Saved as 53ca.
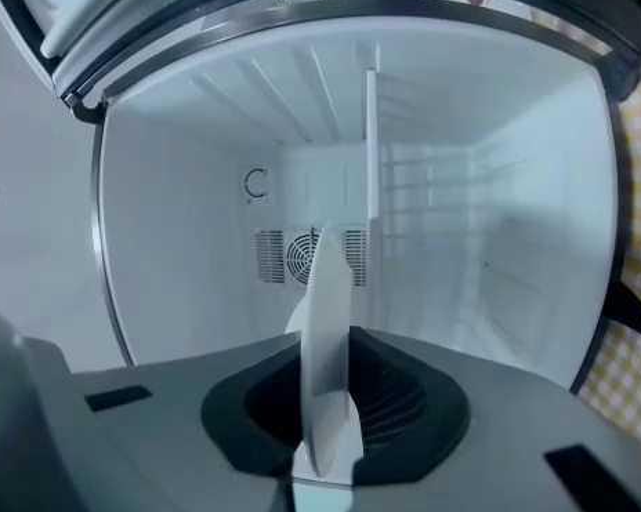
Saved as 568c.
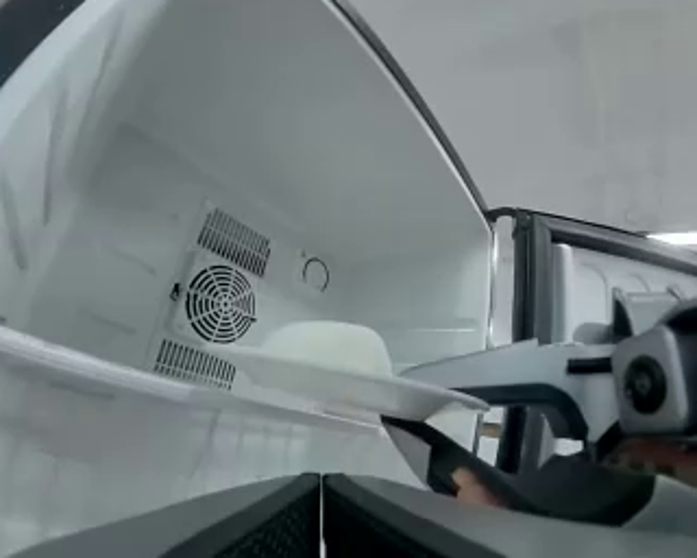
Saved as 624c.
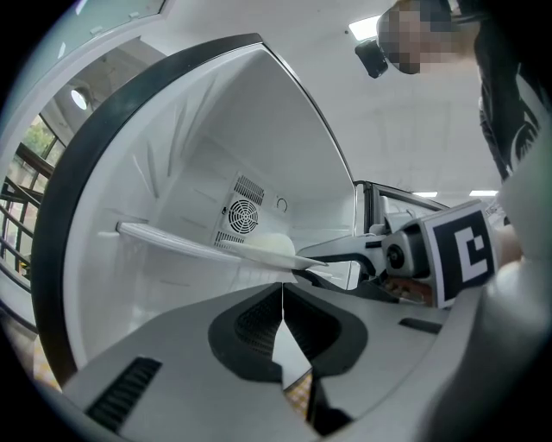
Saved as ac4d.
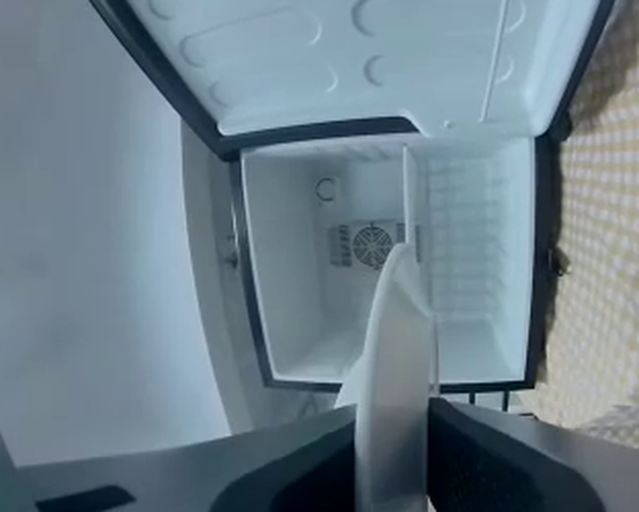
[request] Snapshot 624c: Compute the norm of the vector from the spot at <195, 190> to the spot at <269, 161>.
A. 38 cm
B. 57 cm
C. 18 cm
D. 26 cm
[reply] C
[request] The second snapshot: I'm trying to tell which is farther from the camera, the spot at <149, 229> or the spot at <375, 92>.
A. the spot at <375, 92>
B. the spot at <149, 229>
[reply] B
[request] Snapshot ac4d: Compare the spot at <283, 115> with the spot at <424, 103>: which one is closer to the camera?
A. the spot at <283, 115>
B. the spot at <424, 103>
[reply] B
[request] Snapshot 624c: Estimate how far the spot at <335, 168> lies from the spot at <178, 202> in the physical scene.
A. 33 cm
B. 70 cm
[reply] A
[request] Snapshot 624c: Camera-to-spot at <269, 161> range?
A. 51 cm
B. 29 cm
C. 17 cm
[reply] B
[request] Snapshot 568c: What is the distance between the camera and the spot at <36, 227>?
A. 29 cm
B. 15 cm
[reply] B
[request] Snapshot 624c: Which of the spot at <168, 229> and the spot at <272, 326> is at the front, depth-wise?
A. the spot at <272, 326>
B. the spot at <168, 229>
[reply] A
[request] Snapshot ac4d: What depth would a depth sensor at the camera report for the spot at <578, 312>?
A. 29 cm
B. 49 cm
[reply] A
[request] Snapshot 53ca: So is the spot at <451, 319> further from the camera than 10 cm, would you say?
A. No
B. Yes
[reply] B
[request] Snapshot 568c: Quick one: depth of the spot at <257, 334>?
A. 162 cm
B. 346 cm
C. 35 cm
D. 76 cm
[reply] C
